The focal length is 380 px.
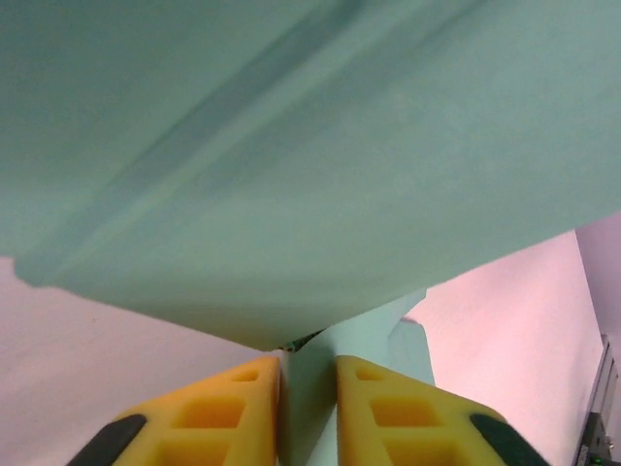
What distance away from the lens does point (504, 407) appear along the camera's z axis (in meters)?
0.320

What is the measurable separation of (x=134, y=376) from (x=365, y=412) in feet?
0.309

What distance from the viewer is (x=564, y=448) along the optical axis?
0.410 metres

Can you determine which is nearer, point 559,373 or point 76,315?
point 76,315

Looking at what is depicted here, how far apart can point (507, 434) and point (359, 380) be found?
0.087ft

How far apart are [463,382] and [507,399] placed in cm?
8.9

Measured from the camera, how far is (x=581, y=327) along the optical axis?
1.840 ft

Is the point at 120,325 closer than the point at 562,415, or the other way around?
the point at 120,325

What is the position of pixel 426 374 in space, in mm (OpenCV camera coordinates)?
(73, 87, 233)

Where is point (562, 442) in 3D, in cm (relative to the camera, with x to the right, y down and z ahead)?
(27.6, 22.6, 40.8)

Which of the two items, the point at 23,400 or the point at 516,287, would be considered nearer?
the point at 23,400

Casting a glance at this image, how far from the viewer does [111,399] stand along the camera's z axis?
0.388ft

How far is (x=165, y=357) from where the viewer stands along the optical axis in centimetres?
13.3

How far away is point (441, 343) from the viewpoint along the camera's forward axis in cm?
26.5

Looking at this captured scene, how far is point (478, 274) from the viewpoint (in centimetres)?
33.5

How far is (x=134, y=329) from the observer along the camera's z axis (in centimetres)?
12.7

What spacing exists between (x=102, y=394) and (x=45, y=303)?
0.033m
